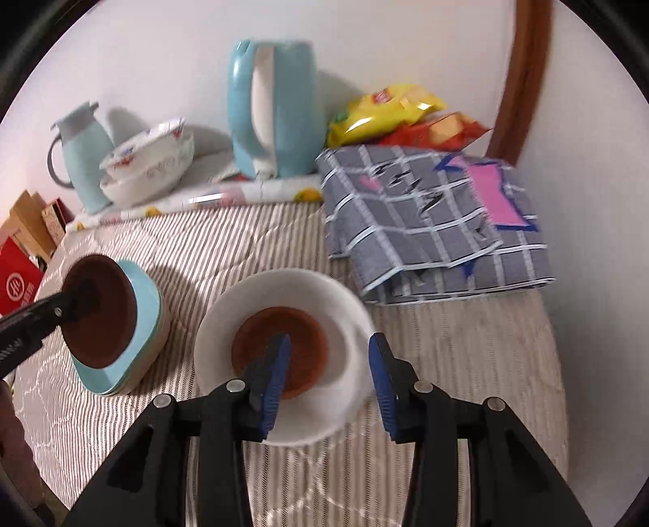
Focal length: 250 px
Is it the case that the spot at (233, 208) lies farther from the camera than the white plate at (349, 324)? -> yes
